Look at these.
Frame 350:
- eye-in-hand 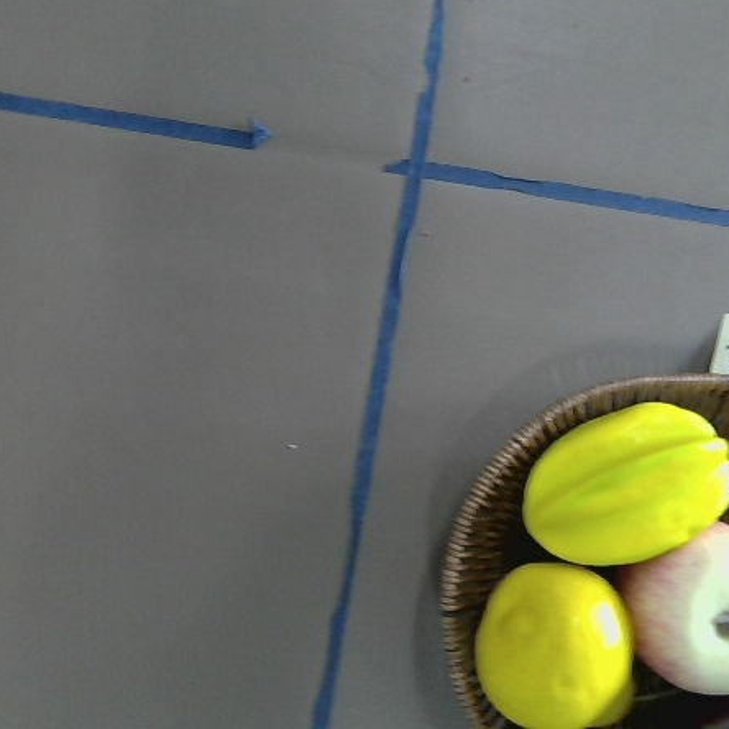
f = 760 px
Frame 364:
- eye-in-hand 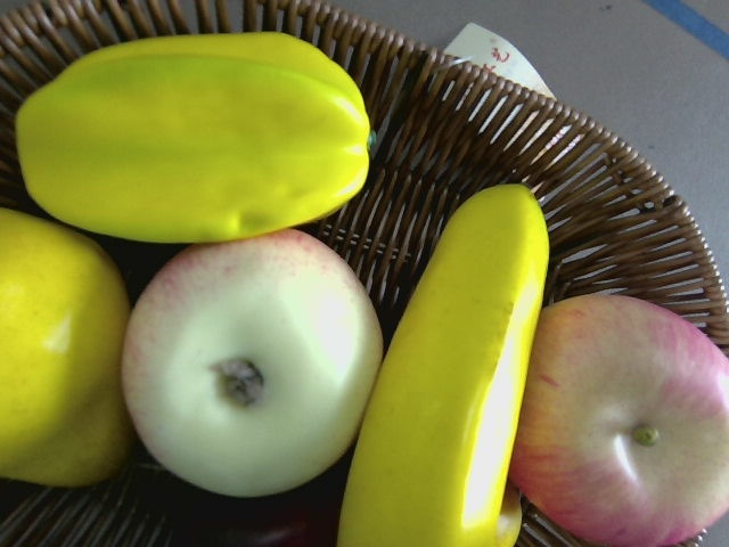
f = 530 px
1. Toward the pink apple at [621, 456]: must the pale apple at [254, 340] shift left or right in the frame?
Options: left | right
right
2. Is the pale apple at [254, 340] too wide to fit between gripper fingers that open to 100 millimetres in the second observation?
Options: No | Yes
No
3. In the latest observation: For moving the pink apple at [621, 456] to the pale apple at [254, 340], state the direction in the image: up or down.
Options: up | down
up
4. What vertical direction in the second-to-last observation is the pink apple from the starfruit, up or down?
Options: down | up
down
